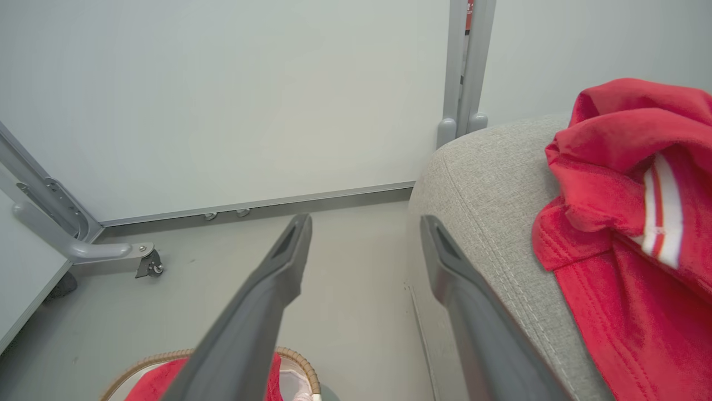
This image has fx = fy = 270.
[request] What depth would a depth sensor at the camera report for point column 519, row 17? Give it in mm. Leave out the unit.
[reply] 479
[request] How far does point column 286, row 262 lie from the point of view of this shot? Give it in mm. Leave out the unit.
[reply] 84
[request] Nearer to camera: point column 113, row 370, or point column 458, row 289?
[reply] point column 458, row 289
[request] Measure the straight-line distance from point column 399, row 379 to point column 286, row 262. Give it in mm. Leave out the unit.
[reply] 455
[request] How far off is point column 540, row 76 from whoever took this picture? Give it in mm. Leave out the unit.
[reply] 547
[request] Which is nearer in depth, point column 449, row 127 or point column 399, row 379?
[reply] point column 399, row 379
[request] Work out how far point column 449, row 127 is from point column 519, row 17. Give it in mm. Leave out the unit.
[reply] 226
